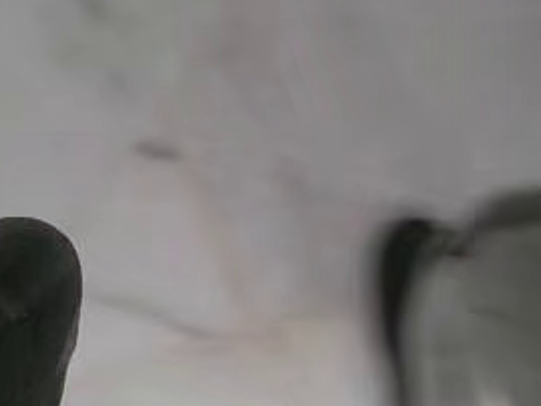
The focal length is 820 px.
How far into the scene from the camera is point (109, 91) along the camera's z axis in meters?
0.632

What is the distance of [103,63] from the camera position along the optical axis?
63.1 centimetres

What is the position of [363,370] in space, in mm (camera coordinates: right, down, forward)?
(72, 130, 629)

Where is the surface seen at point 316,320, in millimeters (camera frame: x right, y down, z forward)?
(36, 91, 630)

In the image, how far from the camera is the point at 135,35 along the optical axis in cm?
62.5

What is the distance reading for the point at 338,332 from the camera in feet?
2.063

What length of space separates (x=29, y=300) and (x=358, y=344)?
563mm

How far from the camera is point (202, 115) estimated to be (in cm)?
62.5

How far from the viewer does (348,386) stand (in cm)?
63.2

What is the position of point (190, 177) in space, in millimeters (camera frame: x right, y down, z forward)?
(-62, -19, 631)

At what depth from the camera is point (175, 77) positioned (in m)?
0.624

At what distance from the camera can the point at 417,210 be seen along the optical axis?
614mm

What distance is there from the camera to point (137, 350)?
2.143ft
